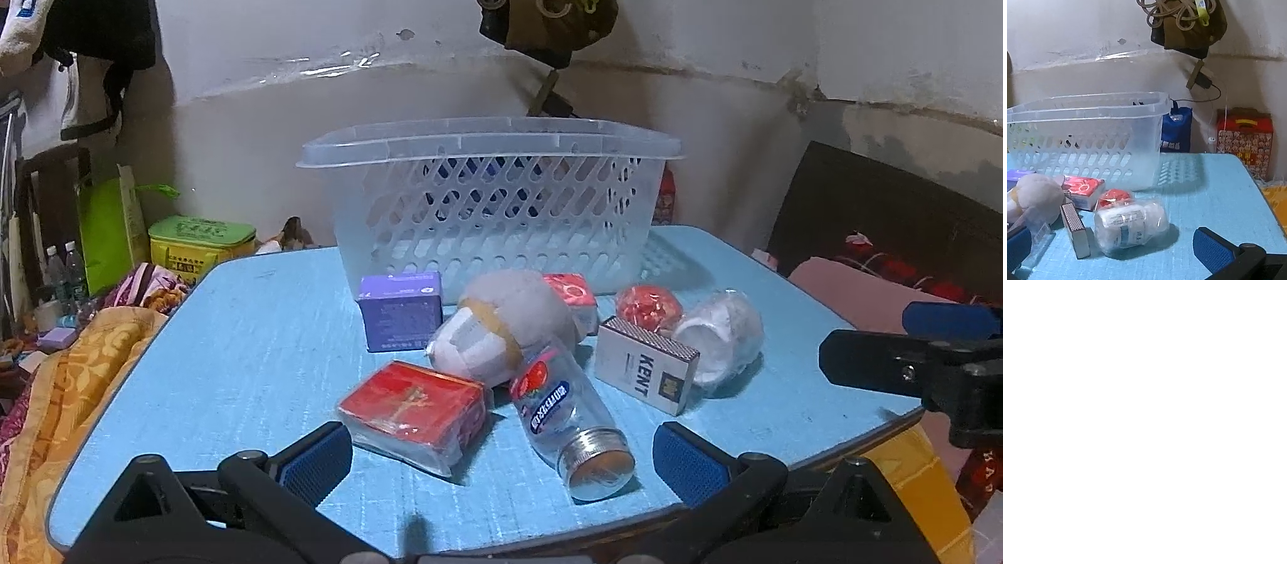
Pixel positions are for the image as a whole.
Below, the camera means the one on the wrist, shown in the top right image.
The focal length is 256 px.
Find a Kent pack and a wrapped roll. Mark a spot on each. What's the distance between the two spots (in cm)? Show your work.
Kent pack: pixel (1077, 230), depth: about 23.7 cm
Wrapped roll: pixel (1130, 224), depth: about 24.1 cm
Offset in the image plane: about 5.1 cm
Depth offset = 24.1 - 23.7 = 0.4 cm
Straight-line distance = sqrt(offset in the image plane^2 + depth offset^2) = sqrt(5.1^2 + 0.4^2) = 5.1 cm
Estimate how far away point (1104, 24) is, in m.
1.05
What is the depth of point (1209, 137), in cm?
110.6
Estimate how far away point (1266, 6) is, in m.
0.80
